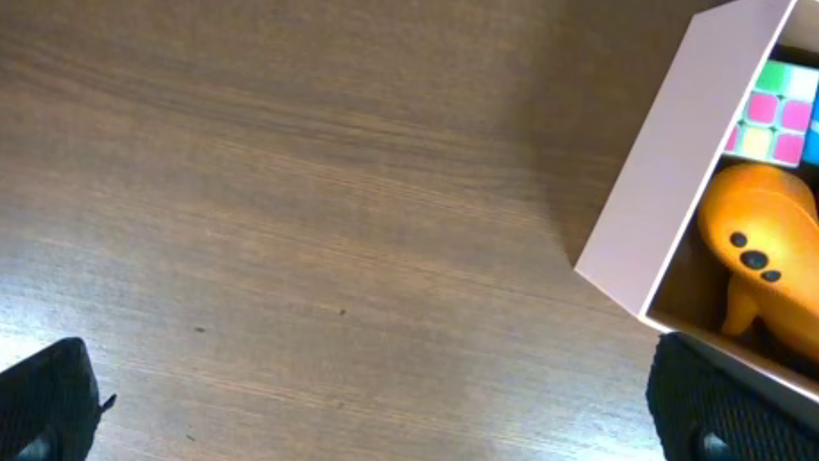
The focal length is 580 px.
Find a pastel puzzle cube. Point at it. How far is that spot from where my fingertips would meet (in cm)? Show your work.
Where the fingertips would meet: pixel (376, 367), depth ≈ 9.5 cm
Pastel puzzle cube: pixel (775, 117), depth ≈ 32.8 cm
Ahead = object depth − fingertip depth = 32.8 − 9.5 = 23.3 cm
Right of the fingertips ≈ 22.4 cm
Down from the fingertips ≈ -5.9 cm
Total distance = √(ahead² + right² + down²) = √(23.3² + 22.4² + (-5.9)²) = 32.9 cm
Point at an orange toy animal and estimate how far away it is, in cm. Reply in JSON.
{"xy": [810, 284], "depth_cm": 32.1}
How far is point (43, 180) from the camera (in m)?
0.40
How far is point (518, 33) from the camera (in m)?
0.39
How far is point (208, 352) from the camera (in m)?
0.40
